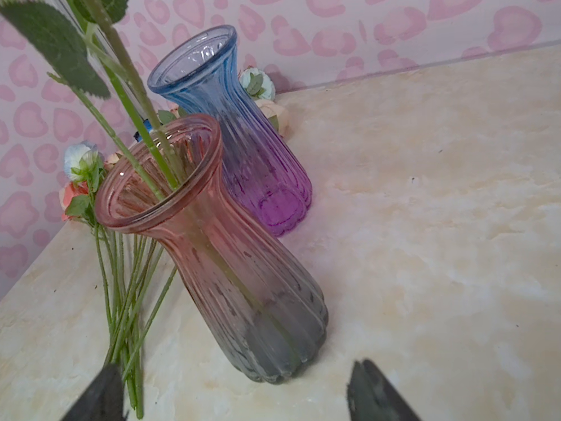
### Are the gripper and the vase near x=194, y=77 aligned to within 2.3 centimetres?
no

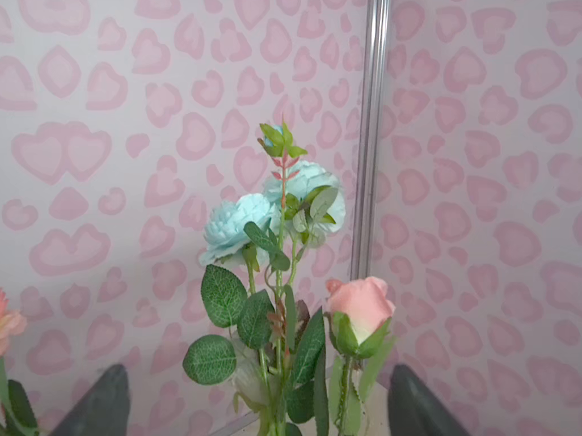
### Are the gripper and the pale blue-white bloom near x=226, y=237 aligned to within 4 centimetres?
no

